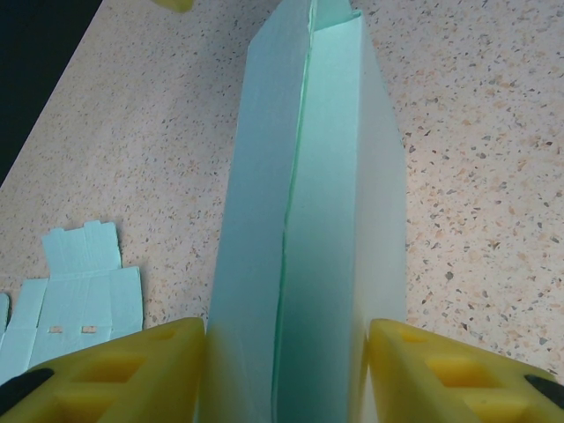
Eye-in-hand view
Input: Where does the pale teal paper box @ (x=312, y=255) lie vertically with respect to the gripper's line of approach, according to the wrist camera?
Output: up by 2.3 cm
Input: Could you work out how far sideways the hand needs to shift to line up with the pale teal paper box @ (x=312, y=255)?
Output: right by 0.6 cm
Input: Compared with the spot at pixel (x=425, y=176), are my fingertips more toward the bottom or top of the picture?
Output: bottom
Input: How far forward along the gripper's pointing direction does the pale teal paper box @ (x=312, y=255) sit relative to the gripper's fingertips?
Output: 0.6 cm
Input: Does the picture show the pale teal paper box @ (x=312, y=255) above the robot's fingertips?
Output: yes
